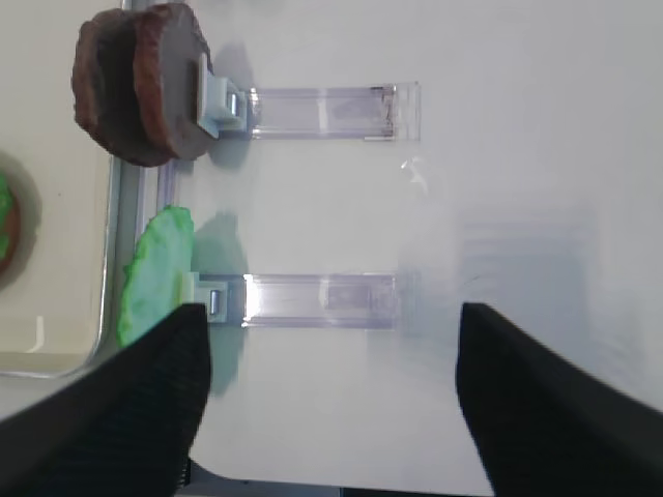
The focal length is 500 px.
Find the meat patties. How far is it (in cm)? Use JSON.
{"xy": [139, 83], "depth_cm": 26.0}
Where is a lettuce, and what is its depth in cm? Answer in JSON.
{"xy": [155, 275], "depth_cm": 26.2}
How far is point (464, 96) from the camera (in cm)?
33.7
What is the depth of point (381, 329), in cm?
32.9
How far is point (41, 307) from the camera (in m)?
0.350
